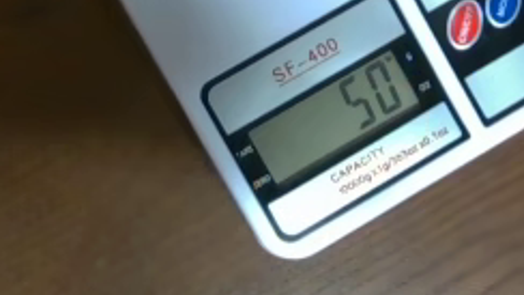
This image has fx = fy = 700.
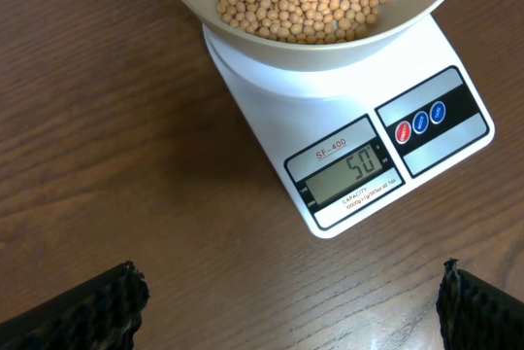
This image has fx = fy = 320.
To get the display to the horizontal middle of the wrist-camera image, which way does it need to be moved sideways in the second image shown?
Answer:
left
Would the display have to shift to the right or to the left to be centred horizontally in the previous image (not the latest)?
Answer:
left
